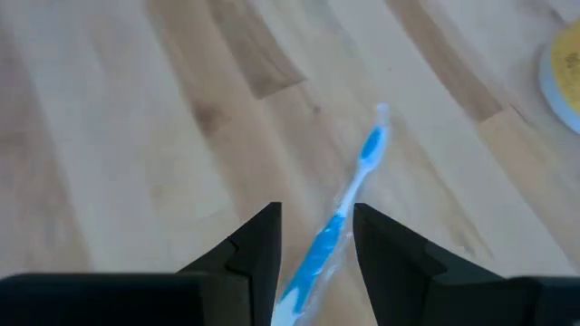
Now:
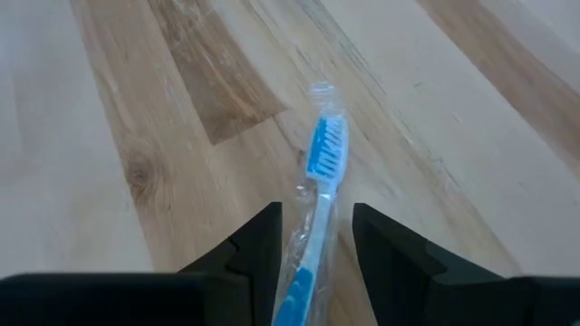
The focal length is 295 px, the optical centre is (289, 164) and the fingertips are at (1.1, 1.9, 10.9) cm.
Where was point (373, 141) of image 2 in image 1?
[362, 102]
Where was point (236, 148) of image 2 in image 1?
[273, 102]
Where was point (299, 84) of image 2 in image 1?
[314, 63]
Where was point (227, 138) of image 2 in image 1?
[267, 95]
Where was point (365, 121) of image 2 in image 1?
[357, 91]
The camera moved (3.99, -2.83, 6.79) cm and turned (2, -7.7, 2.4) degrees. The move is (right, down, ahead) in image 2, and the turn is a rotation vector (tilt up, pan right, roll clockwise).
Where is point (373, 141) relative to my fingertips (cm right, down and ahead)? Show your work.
In image 1: (362, 102)
Lens distortion: small
Without the rotation = (362, 102) rotated by (-2, 7.7, -2.4) degrees = (402, 106)
Disparity in y = 106 − 141 = -35 px
Pixels from centre = 106 − 164 = -58 px
Depth = (focal length × move down − pixels from centre × move ahead) / disparity = (295 × (-2.83) − (-58) × 6.79) / (-35) = (-834.85 − (-393.82)) / (-35) = -441.03 / (-35) = 12.6 cm
Right of the camera = (x − centre x) × depth / focal length = (373 − 289) × 12.6 / 295 = 3.6 cm
Down from the camera = (y − centre y) × depth / focal length = (141 − 164) × 12.6 / 295 = -1.0 cm
From the fingertips = (right, down, depth) − fingertips = (3.6, -1.0, 12.6) − (1.1, 1.9, 10.9) = (2.5, -2.9, 1.7) cm
Would closing now pinch that exact spot? no
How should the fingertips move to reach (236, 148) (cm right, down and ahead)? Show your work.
In image 1: (273, 102)
Lens distortion: small
Without the rotation = (273, 102) rotated by (-2, 7.7, -2.4) degrees = (310, 113)
Disparity in x = 310 − 236 = 74 px
Pixels from centre = 310 − 289 = 21 px
Depth = (focal length × move right − pixels from centre × move ahead) / disparity = (295 × 3.99 − 21 × 6.79) / 74 = (1177.05 − 142.59) / 74 = 1034.46 / 74 = 14.0 cm
Right of the camera = (x − centre x) × depth / focal length = (236 − 289) × 14.0 / 295 = -2.5 cm
Down from the camera = (y − centre y) × depth / focal length = (148 − 164) × 14.0 / 295 = -0.8 cm
From the fingertips = (right, down, depth) − fingertips = (-2.5, -0.8, 14.0) − (1.1, 1.9, 10.9) = (-3.6, -2.7, 3.1) cm
Would closing now pinch that exact spot? no
